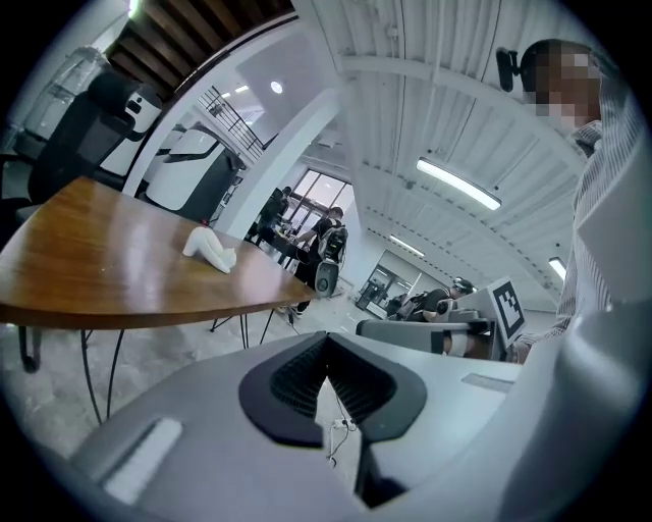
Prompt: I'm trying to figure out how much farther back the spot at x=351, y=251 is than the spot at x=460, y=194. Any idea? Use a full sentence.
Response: The front-to-back separation from the spot at x=460, y=194 back to the spot at x=351, y=251 is 2.44 m.

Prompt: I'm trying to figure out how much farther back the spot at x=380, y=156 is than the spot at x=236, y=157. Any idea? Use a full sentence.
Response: The front-to-back separation from the spot at x=236, y=157 back to the spot at x=380, y=156 is 1.10 m.

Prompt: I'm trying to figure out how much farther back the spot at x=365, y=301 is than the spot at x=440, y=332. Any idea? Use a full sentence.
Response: The front-to-back separation from the spot at x=440, y=332 back to the spot at x=365, y=301 is 4.04 m.

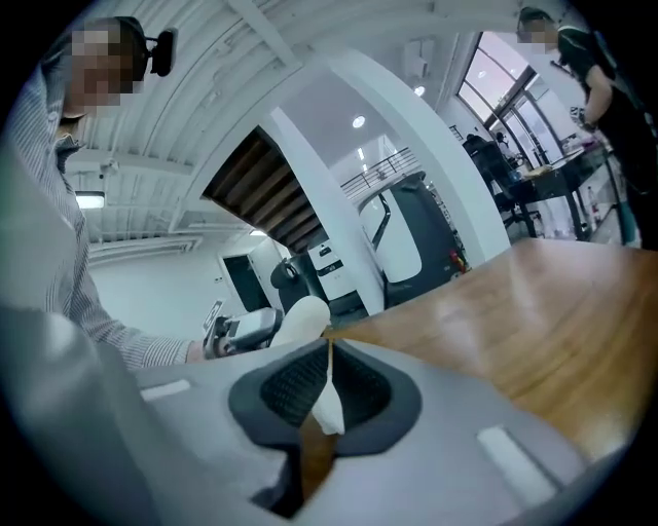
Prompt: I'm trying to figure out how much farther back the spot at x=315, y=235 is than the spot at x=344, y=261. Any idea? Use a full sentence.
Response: The front-to-back separation from the spot at x=344, y=261 back to the spot at x=315, y=235 is 1.88 m.

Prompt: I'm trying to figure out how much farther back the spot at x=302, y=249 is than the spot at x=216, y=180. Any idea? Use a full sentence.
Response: The front-to-back separation from the spot at x=216, y=180 back to the spot at x=302, y=249 is 1.55 m.

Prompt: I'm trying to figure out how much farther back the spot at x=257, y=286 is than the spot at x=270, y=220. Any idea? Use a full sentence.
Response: The front-to-back separation from the spot at x=270, y=220 back to the spot at x=257, y=286 is 1.14 m.

